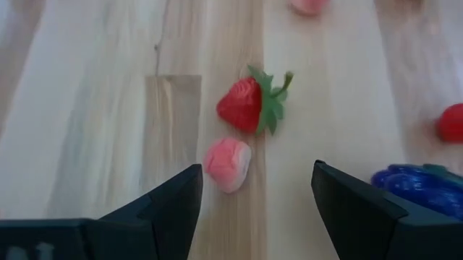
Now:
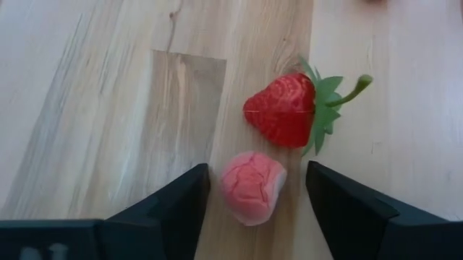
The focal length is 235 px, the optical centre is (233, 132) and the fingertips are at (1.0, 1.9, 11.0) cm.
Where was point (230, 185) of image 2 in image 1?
[208, 161]
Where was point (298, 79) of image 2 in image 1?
[248, 81]
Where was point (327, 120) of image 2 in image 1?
[273, 108]
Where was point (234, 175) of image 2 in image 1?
[210, 153]
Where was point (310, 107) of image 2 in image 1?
[258, 100]
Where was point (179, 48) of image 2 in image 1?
[164, 71]
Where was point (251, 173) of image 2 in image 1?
[222, 150]
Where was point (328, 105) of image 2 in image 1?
[271, 96]
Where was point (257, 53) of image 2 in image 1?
[223, 66]
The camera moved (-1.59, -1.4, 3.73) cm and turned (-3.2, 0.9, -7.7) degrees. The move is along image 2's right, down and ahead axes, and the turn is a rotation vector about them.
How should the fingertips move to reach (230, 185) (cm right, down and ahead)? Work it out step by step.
In image 1: (208, 161)
Lens distortion: small
With the camera's turn undone = (208, 161) rotated by (3.2, -0.9, 7.7) degrees = (202, 144)
Shift in y = 144 − 185 = -41 px
Pixels from centre = 144 − 132 = 12 px
Depth = (focal length × move down − pixels from centre × move ahead) / shift = (235 × (-1.4) − 12 × 3.73) / (-41) = (-329 − 44.76) / (-41) = -373.76 / (-41) = 9.1 cm
Right of the camera = (x − centre x) × depth / focal length = (230 − 233) × 9.1 / 235 = -0.1 cm
Down from the camera = (y − centre y) × depth / focal length = (185 − 132) × 9.1 / 235 = 2.1 cm
From the fingertips = (right, down, depth) − fingertips = (-0.1, 2.1, 9.1) − (1.0, 1.9, 11.0) = (-1.1, 0.2, -1.9) cm
If I closed now, would that point be between the fingertips? yes
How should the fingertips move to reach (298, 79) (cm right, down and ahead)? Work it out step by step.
In image 1: (248, 81)
Lens distortion: small
With the camera's turn undone = (248, 81) rotated by (3.2, -0.9, 7.7) degrees = (252, 69)
Shift in x = 252 − 298 = -46 px
Pixels from centre = 252 − 233 = 19 px
Depth = (focal length × move right − pixels from centre × move ahead) / shift = (235 × (-1.59) − 19 × 3.73) / (-46) = (-373.65 − 70.87) / (-46) = -444.52 / (-46) = 9.7 cm
Right of the camera = (x − centre x) × depth / focal length = (298 − 233) × 9.7 / 235 = 2.7 cm
Down from the camera = (y − centre y) × depth / focal length = (79 − 132) × 9.7 / 235 = -2.2 cm
From the fingertips = (right, down, depth) − fingertips = (2.7, -2.2, 9.7) − (1.0, 1.9, 11.0) = (1.7, -4.1, -1.3) cm
If I closed now, would that point be between the fingertips? no
